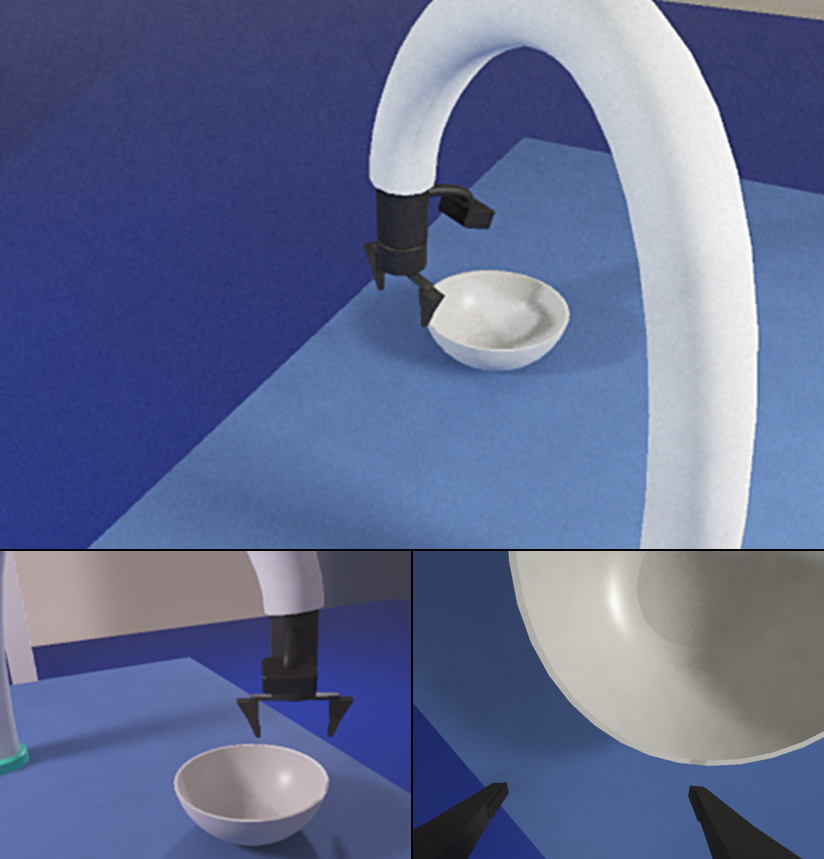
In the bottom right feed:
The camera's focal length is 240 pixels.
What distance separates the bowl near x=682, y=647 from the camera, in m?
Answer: 0.157 m, roughly.
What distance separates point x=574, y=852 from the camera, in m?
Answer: 0.223 m, roughly.
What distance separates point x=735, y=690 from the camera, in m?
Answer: 0.147 m, roughly.
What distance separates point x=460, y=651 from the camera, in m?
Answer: 0.164 m, roughly.
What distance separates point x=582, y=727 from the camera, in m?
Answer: 0.182 m, roughly.
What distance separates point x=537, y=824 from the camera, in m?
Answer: 0.213 m, roughly.
